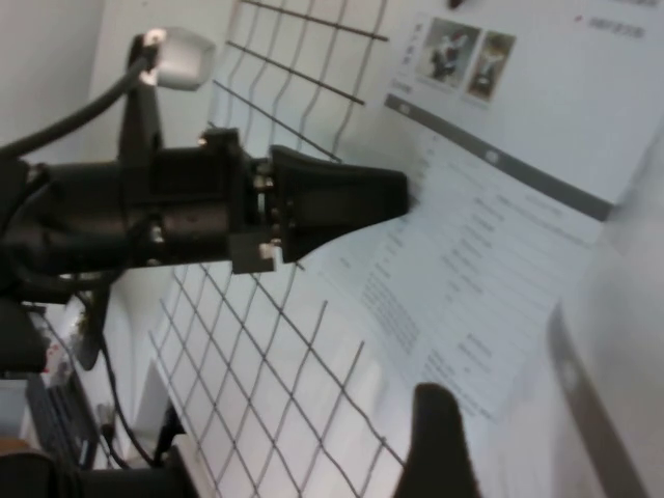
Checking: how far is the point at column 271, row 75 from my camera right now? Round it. 55 centimetres.
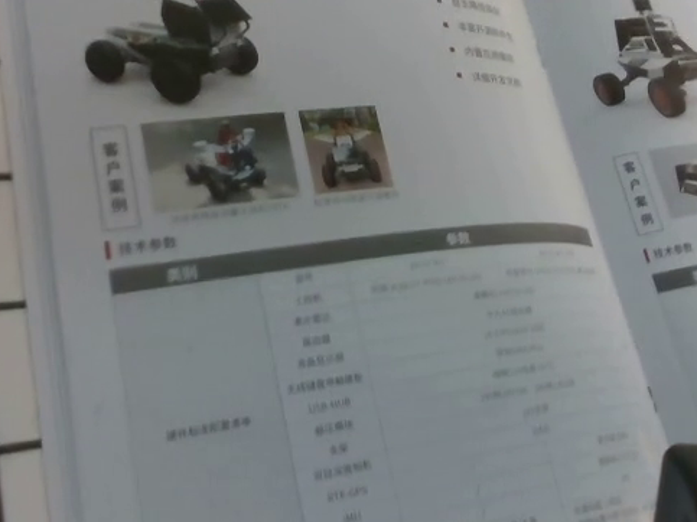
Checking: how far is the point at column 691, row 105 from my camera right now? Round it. 39 centimetres.
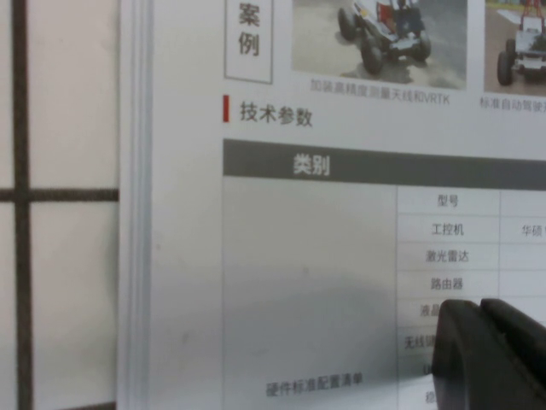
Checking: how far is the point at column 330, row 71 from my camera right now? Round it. 13 centimetres.
